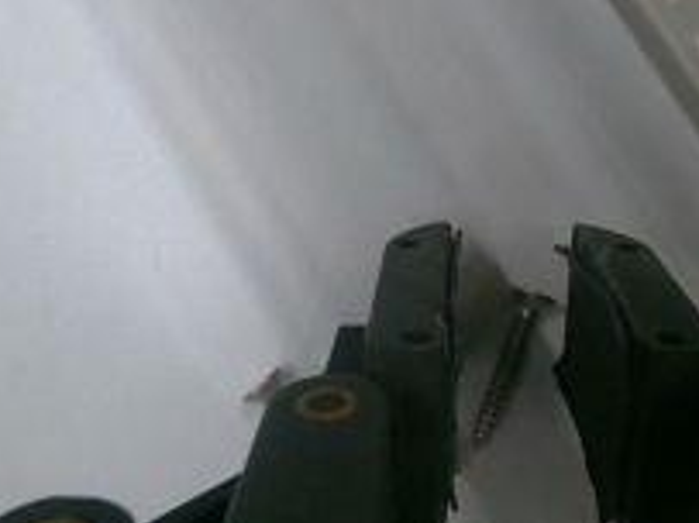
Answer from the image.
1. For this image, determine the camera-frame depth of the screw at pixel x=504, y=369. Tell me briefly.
Maybe 108 millimeters.
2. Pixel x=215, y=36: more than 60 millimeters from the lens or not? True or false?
true
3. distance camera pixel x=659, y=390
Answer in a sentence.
Pixel x=659, y=390 sits about 69 millimeters away.
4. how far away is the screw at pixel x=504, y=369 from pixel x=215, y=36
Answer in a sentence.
That's roughly 67 millimeters.
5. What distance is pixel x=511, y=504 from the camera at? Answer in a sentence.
I'd say 106 millimeters.
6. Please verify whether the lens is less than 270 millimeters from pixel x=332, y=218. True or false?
true
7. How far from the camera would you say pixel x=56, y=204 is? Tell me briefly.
Somewhere near 117 millimeters.
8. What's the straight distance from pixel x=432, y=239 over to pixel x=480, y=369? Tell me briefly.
Approximately 21 millimeters.
